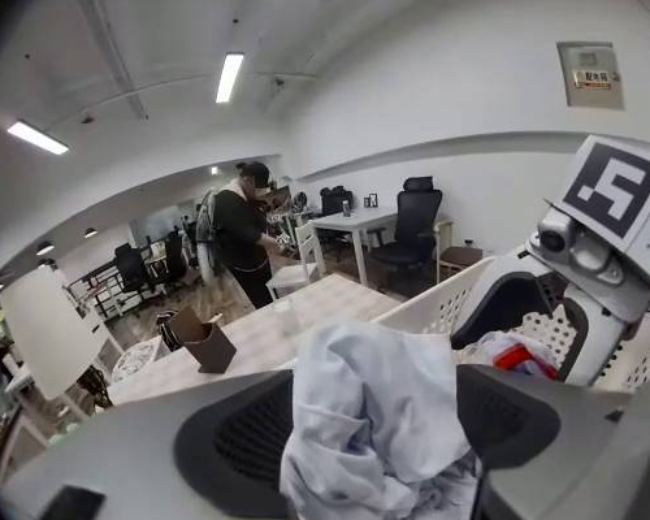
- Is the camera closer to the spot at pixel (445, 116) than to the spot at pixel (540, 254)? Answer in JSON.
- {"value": false}
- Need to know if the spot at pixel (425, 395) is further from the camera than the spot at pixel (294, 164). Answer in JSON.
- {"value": false}
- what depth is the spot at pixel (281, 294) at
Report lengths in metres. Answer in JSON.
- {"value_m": 1.89}
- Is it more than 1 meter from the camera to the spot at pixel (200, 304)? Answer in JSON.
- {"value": true}
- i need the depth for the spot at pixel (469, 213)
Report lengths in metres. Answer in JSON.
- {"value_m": 1.62}
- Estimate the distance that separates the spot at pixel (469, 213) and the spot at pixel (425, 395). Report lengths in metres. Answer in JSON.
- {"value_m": 2.12}
